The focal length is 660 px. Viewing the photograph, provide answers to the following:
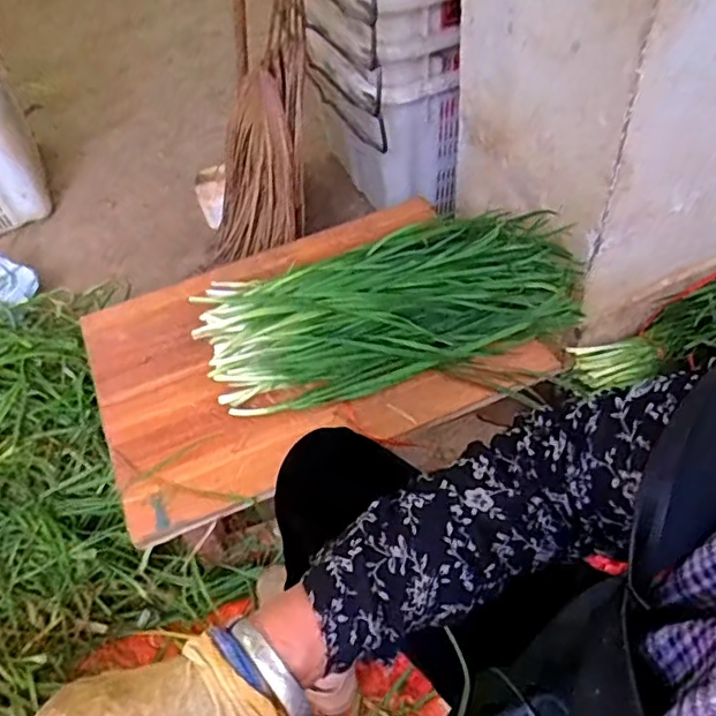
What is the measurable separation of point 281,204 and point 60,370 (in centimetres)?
45.7

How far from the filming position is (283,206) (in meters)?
1.106

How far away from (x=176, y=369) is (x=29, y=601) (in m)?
0.384

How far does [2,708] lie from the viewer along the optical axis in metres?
0.817

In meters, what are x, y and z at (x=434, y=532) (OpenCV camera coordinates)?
(0.039, 0.090, 0.337)

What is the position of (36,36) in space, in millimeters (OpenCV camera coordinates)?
(-901, -898, 1859)

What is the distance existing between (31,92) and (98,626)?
1431 millimetres

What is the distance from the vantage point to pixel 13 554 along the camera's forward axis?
908 mm

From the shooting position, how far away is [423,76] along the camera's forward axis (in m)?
1.055

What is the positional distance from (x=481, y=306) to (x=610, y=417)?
472 millimetres

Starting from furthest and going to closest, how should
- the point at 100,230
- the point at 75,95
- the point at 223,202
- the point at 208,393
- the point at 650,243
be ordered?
1. the point at 75,95
2. the point at 100,230
3. the point at 223,202
4. the point at 650,243
5. the point at 208,393

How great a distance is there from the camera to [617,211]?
2.804 ft

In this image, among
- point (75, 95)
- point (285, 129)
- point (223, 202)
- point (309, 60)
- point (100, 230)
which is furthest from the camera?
point (75, 95)

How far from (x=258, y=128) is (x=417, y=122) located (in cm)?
26.5

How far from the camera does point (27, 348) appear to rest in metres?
1.093

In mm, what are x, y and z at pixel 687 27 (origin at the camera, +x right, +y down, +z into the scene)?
(337, -337, 689)

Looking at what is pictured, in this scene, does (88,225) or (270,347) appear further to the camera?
(88,225)

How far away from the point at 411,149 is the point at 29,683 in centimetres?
99.5

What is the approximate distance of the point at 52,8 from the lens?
1.818 meters

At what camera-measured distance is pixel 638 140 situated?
77.8cm

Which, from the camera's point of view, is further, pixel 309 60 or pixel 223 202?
pixel 223 202

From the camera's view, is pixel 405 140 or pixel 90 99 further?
pixel 90 99

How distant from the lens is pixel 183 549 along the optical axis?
90.7 cm
